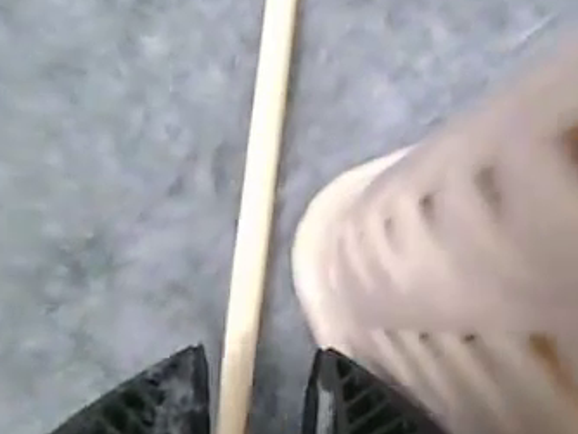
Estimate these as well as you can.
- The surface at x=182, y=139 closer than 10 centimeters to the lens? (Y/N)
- N
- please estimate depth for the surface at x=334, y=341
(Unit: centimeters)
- 15.2 centimeters
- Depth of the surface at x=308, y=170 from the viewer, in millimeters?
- 165 millimeters
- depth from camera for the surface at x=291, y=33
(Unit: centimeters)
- 16.5 centimeters
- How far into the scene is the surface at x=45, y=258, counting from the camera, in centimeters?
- 14.6 centimeters
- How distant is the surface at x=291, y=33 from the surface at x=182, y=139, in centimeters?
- 3.3 centimeters
